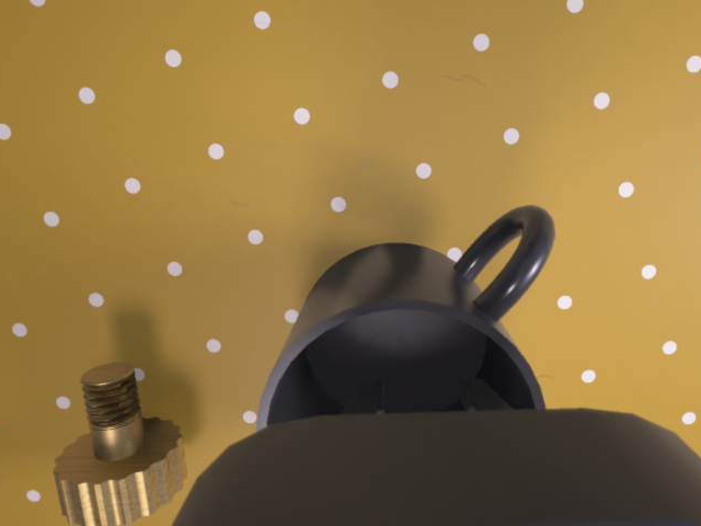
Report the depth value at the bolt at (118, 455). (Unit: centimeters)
The bolt at (118, 455) sits about 21.1 centimeters away.
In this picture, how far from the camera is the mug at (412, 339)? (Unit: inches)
About 8.8 inches from the camera.
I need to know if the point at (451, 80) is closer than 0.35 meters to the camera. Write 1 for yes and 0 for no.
1
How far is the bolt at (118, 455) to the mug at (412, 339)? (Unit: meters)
Looks like 0.128 meters.
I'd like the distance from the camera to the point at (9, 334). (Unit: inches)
The camera is 9.4 inches from the point at (9, 334).
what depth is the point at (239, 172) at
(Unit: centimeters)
Roughly 21.4 centimeters.
